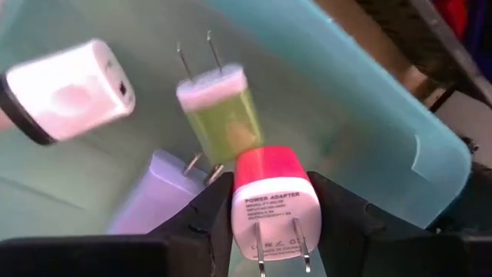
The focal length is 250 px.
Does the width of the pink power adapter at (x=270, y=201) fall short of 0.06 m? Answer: Yes.
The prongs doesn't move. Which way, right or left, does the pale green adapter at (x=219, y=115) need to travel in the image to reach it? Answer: Right.
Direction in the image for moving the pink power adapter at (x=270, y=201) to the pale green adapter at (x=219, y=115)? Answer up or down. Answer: Up.
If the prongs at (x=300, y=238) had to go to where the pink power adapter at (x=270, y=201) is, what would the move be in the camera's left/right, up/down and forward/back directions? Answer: 0.010 m left, 0.012 m up, 0.001 m back.
